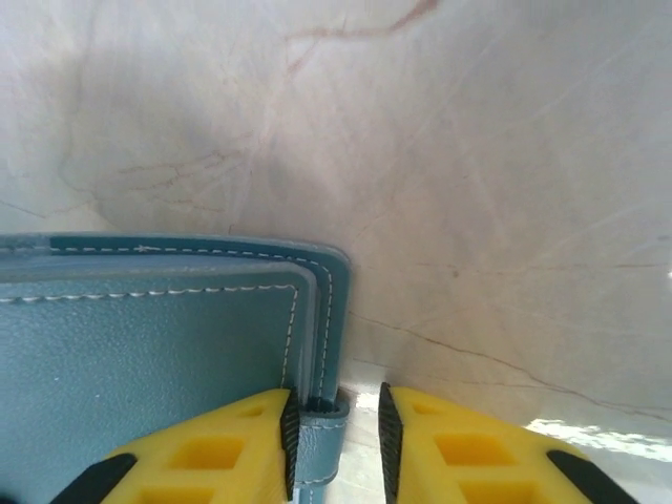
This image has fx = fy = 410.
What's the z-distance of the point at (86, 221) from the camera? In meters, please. About 0.109 m.
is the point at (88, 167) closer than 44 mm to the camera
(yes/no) No.
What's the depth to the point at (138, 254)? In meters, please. About 0.081 m.
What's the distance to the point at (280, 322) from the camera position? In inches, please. About 3.2 in.
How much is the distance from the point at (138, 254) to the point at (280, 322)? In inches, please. About 1.2 in.
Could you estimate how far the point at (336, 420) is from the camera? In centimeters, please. About 9.1 cm.
